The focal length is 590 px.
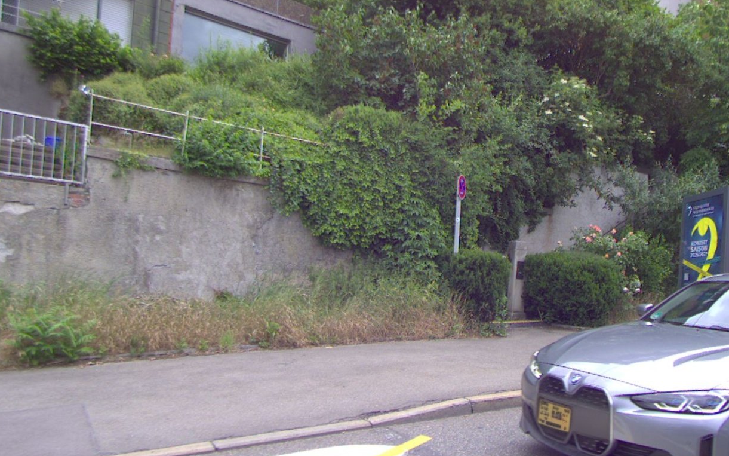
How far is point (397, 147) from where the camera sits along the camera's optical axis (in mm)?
11477

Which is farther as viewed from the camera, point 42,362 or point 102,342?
point 102,342

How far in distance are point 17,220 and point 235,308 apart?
3.24m

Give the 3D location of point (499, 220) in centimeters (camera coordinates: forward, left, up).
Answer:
(1368, -317, 18)

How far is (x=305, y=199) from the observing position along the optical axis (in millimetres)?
10570

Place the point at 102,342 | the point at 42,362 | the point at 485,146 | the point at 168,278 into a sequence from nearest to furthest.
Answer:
the point at 42,362 < the point at 102,342 < the point at 168,278 < the point at 485,146

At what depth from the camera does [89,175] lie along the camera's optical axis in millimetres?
9013

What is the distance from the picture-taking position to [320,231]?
34.9 feet

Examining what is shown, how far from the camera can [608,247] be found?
40.5ft

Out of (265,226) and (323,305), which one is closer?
(323,305)

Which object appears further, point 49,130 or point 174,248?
point 49,130

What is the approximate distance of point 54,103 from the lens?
42.5 feet

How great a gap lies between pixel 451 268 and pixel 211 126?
4.61 meters

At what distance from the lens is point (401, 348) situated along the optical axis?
8176mm

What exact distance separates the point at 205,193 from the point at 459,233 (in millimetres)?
4834

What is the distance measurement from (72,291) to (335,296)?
148 inches

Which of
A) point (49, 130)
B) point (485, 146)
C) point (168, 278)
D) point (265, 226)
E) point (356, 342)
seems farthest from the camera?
point (49, 130)

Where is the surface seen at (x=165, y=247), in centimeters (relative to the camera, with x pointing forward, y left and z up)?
(946, 312, -31)

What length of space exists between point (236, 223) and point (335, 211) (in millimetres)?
1744

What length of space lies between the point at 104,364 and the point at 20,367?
84 cm

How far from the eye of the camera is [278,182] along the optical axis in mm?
10369

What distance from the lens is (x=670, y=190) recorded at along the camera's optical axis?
13.0 metres

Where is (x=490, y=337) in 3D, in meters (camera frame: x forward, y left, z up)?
(9.46, -2.07, -1.72)
